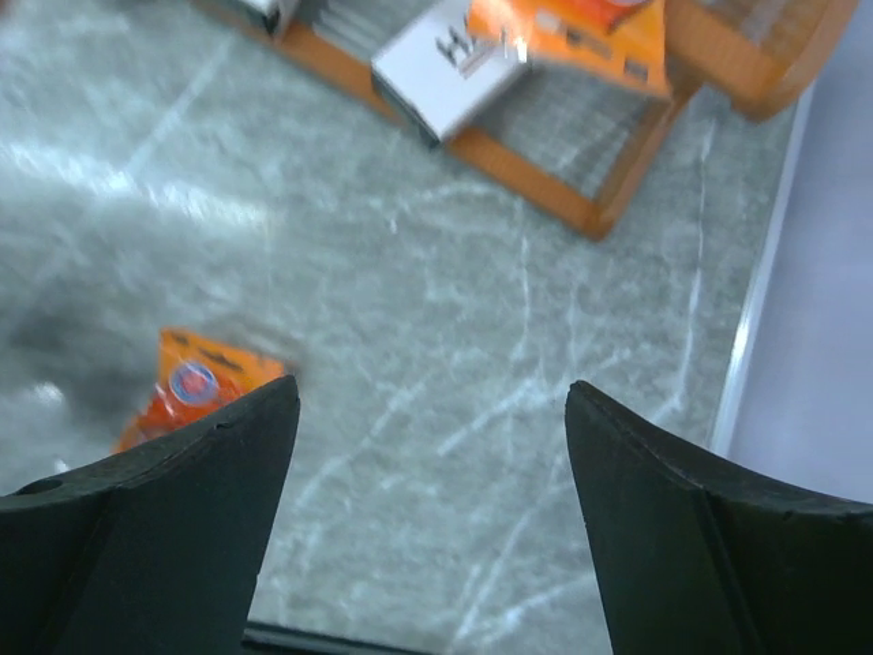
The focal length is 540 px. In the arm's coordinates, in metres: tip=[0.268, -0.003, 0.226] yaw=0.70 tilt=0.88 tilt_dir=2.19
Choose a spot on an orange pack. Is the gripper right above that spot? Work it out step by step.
Orange pack: at (607, 37)
Where the gripper would land: (412, 352)
Offset right in the image ~ 0.063 m
Offset up in the image ~ 0.115 m
Image right, in the arm's axes = (cos(yaw), sin(yaw)) = (cos(0.70), sin(0.70)) = (0.765, 0.644)
Image up, in the arm's axes = (-sin(yaw), cos(yaw)) = (-0.644, 0.765)
Move = offset right * image right + offset up * image up = 0.063 * (0.765, 0.644) + 0.115 * (-0.644, 0.765) = (-0.026, 0.129) m
New position = tip + move = (0.268, -0.003) + (-0.026, 0.129) = (0.242, 0.126) m
Distance to move = sqrt((-0.026)**2 + 0.129**2) = 0.132 m
Lined up (within 0.02 m)? 0.132 >= 0.02, so no
